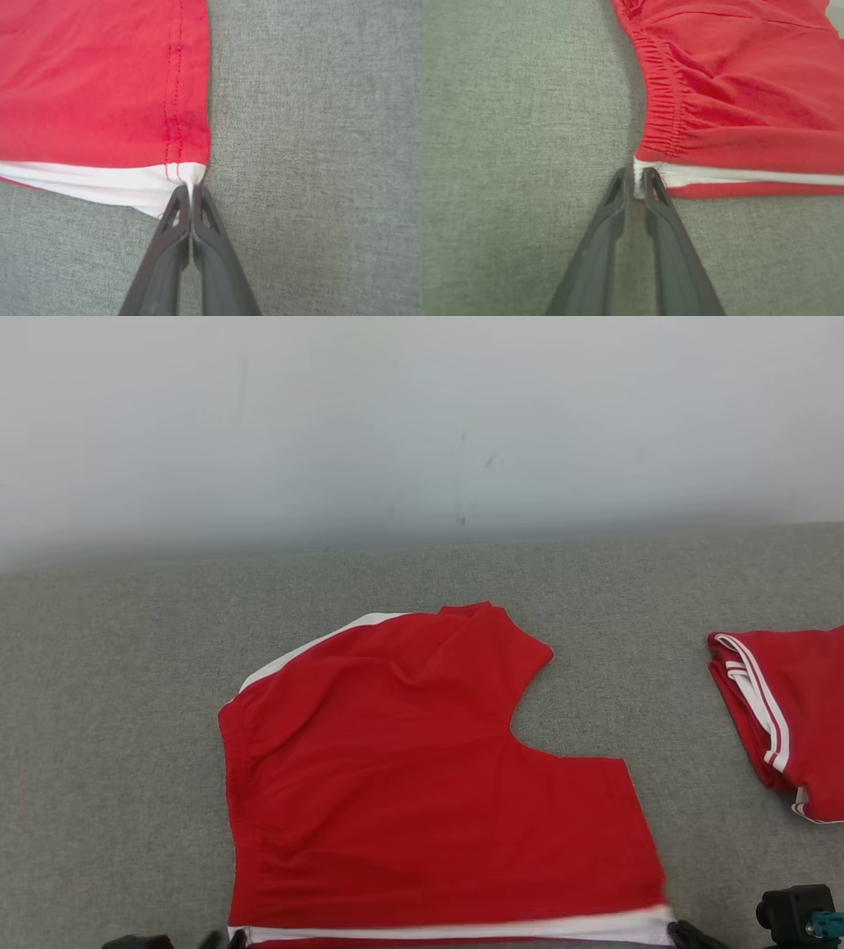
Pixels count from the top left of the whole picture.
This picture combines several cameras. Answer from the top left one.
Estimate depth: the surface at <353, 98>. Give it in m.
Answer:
0.101 m
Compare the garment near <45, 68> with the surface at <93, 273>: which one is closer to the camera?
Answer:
the surface at <93, 273>
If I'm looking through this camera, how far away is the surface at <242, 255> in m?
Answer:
0.095 m
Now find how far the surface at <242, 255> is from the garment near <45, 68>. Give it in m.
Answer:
0.138 m
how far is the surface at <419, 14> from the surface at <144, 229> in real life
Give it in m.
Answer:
0.142 m
